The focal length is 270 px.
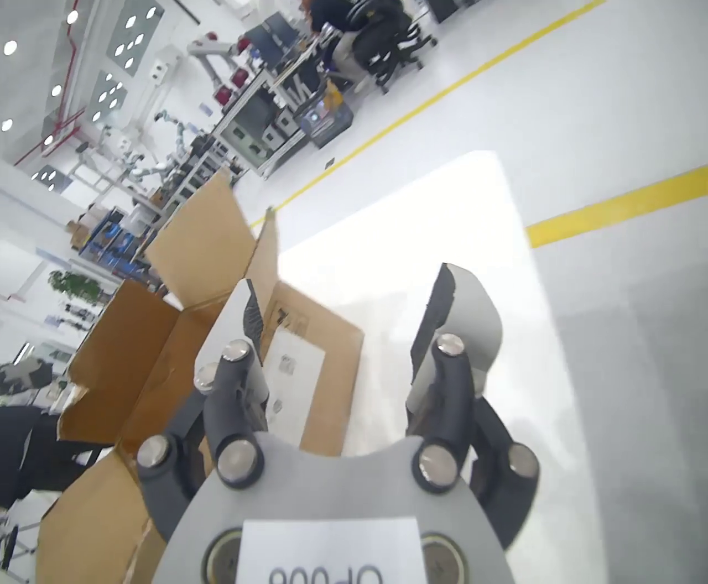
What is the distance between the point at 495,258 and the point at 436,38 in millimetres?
3259

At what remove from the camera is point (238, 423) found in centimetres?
6.7

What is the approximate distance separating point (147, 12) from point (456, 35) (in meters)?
5.63

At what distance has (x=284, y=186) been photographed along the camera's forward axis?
3.08m

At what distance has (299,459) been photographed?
0.06 meters

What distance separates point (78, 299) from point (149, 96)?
452.1cm

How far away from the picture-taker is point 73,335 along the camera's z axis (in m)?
5.52

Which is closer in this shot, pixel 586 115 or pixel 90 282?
pixel 586 115

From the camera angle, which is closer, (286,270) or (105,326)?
(105,326)

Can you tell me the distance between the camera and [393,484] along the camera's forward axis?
5.6cm

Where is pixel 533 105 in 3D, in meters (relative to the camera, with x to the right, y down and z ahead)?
(0.930, -0.868, 1.210)

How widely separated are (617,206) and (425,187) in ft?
2.61

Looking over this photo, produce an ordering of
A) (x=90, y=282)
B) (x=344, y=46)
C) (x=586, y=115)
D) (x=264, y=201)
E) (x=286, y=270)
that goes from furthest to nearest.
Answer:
(x=90, y=282), (x=264, y=201), (x=344, y=46), (x=586, y=115), (x=286, y=270)

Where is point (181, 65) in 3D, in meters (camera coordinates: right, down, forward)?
(-3.080, -4.142, 4.743)

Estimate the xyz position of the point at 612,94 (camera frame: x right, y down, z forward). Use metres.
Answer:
(1.105, -0.775, 0.948)

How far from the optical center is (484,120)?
1.40 metres

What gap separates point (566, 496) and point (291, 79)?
3474 mm

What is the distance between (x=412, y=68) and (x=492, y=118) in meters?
1.58

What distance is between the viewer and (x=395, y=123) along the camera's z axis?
2.07 metres

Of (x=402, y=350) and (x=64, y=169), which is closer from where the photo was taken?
(x=402, y=350)

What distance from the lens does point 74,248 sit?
487.9 cm

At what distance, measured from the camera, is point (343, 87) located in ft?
10.02

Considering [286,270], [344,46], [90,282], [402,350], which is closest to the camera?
[402,350]
